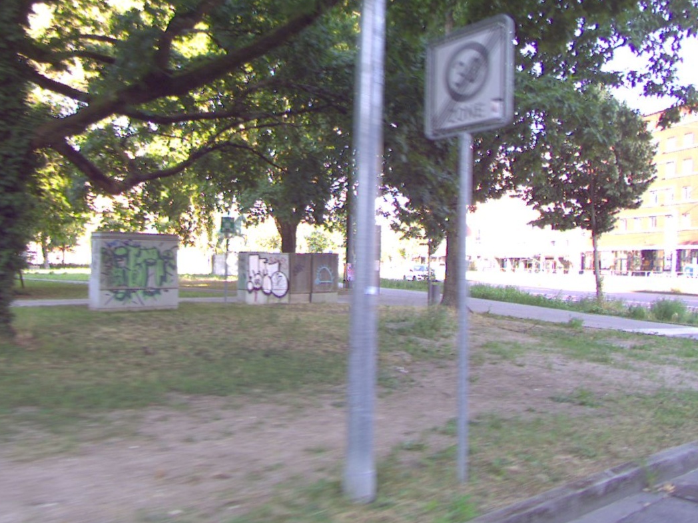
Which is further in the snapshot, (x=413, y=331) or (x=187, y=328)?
(x=413, y=331)

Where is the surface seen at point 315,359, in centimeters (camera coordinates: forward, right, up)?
(889, -47, -127)

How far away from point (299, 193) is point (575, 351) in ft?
19.3

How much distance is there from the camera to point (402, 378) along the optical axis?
8.11 meters

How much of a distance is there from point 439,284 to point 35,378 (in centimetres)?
1410

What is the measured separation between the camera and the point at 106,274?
44.2ft

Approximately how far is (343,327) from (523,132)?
7.63 meters

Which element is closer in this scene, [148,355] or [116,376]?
[116,376]

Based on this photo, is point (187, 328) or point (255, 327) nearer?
point (187, 328)

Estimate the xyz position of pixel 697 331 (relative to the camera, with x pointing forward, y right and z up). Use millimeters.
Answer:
(16323, 7763, -1536)

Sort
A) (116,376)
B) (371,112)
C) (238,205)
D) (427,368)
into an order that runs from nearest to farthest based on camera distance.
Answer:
1. (371,112)
2. (116,376)
3. (427,368)
4. (238,205)

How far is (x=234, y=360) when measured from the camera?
8413mm

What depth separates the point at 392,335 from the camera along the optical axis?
1132 centimetres

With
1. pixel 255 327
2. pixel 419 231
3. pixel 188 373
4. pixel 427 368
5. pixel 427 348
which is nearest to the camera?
pixel 188 373

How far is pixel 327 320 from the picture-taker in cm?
1298

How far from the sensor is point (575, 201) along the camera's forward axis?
24224mm

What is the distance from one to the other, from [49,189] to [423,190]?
13.6 m

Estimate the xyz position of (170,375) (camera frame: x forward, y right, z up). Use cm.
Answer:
(727, -202, -125)

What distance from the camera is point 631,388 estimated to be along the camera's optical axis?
8217mm

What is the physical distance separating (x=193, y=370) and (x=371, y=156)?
176 inches

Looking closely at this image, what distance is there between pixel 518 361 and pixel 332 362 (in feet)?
9.22

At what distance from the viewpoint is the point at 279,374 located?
7758 millimetres

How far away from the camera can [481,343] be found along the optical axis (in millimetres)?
11539
